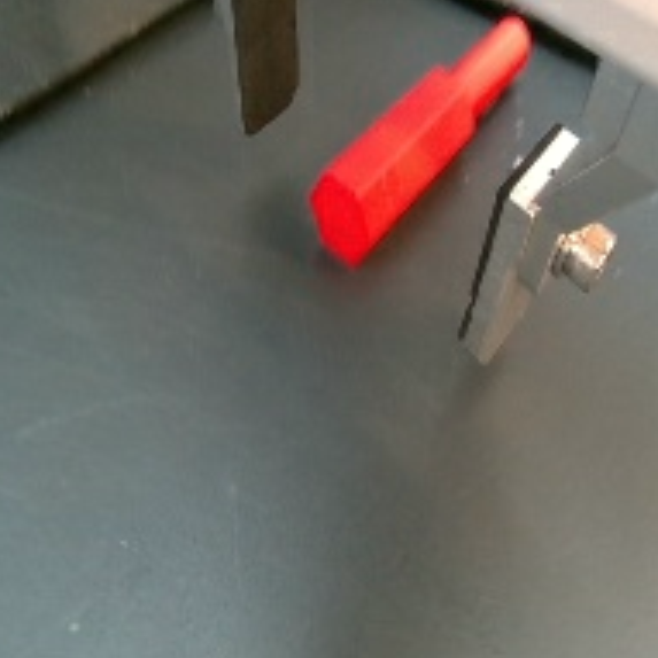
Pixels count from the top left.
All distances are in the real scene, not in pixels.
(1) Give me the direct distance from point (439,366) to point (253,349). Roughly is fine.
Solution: A string stretched from point (439,366) to point (253,349) would measure 2 in.
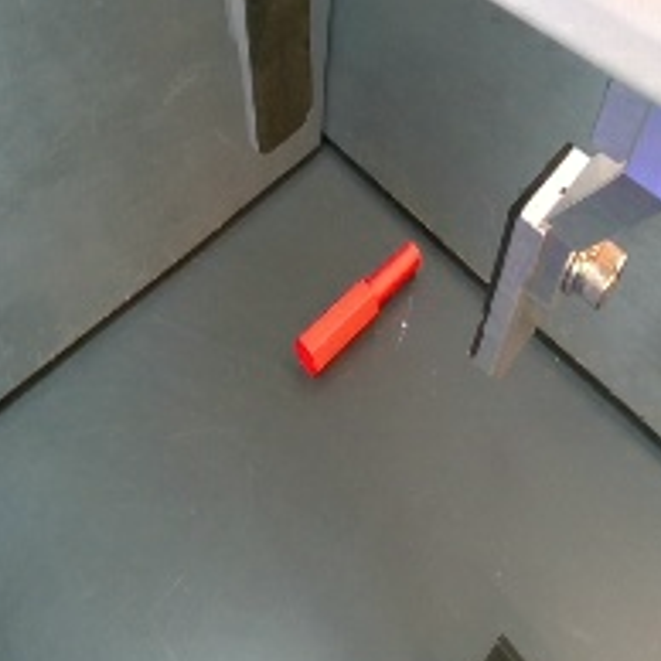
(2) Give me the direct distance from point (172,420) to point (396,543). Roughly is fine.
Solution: A string stretched from point (172,420) to point (396,543) would measure 6 in.
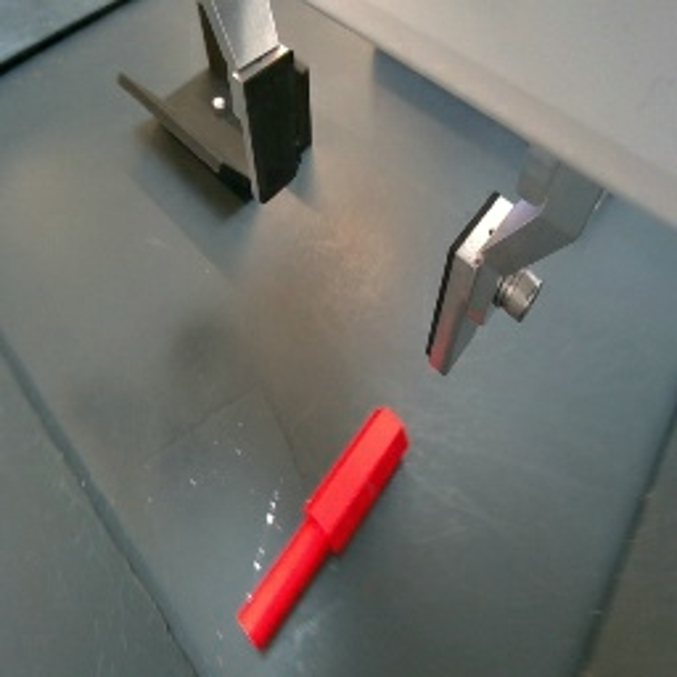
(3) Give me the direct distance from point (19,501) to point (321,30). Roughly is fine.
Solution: A string stretched from point (19,501) to point (321,30) would measure 15 in.
